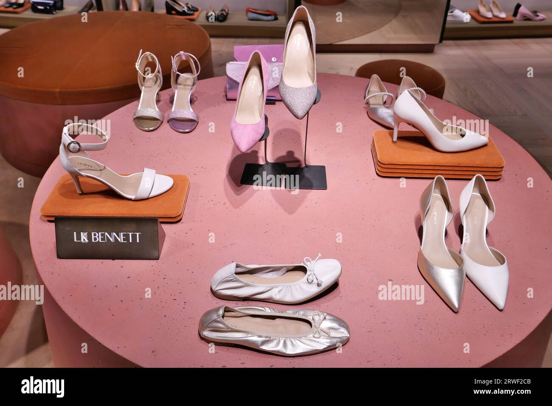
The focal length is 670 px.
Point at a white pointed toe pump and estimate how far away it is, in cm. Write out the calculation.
Location: (476, 242)
Opposite edges: (469, 181), (499, 309)
Apparent span = sqrt((499 - 469)**2 + (309 - 181)**2) = 131 px
Actual span ~ 23.8 cm
Depth = focal length * actual span / apparent span = 670 * 23.8 / 131 = 121.7 cm
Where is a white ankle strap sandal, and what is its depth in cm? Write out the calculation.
Location: (101, 172)
Opposite edges: (62, 143), (160, 194)
Apparent span = sqrt((160 - 62)**2 + (194 - 143)**2) = 110 px
Actual span ~ 21.5 cm
Depth = focal length * actual span / apparent span = 670 * 21.5 / 110 = 131.0 cm
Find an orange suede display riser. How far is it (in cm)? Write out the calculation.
Location: (113, 201)
Opposite edges: (46, 200), (185, 201)
Apparent span = sqrt((185 - 46)**2 + (201 - 200)**2) = 139 px
Actual span ~ 26.9 cm
Depth = focal length * actual span / apparent span = 670 * 26.9 / 139 = 129.7 cm
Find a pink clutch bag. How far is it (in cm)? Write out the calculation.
Location: (242, 63)
Opposite edges: (226, 79), (283, 57)
Apparent span = sqrt((283 - 226)**2 + (79 - 57)**2) = 61 px
Actual span ~ 14.8 cm
Depth = focal length * actual span / apparent span = 670 * 14.8 / 61 = 162.6 cm
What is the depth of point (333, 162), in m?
1.471
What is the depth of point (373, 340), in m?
1.104
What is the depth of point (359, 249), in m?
1.257
